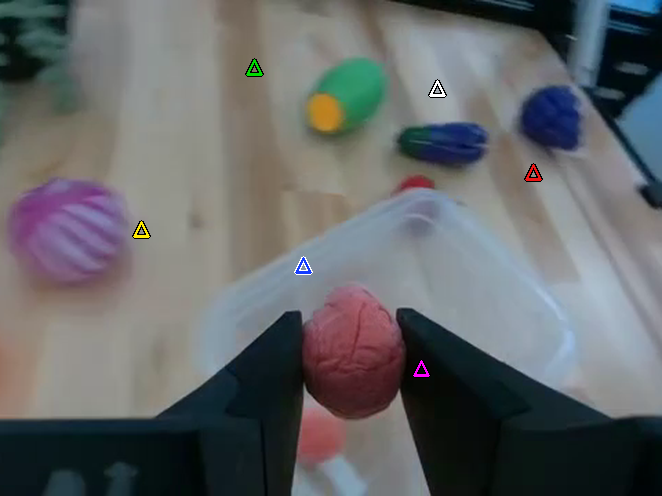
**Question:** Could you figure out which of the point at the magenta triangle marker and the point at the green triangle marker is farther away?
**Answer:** As for the point at the magenta triangle marker and the point at the green triangle marker, the farther away is the point at the green triangle marker.

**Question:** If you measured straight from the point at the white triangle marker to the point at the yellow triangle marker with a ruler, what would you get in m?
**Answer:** Measured in 3D, the distance from the point at the white triangle marker to the point at the yellow triangle marker is 0.313 metres.

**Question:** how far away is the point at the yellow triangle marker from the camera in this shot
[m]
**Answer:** The point at the yellow triangle marker has a depth from the camera of 0.257 metres.

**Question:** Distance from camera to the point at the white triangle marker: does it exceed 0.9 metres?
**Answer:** No

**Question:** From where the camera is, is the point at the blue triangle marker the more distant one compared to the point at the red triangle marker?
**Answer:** No

